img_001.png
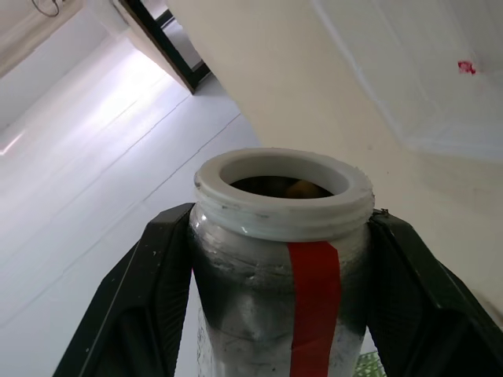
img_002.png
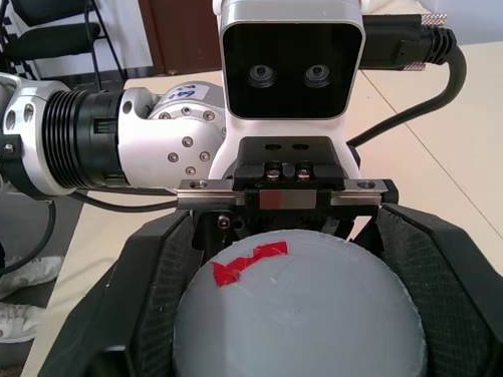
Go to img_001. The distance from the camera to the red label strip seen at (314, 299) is 7 centimeters.
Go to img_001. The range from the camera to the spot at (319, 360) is 8 centimeters.
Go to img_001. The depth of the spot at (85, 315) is 6 centimeters.
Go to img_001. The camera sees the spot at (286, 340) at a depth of 7 centimeters.
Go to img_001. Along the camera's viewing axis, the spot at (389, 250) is 7 centimeters out.
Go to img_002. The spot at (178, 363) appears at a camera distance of 7 centimeters.
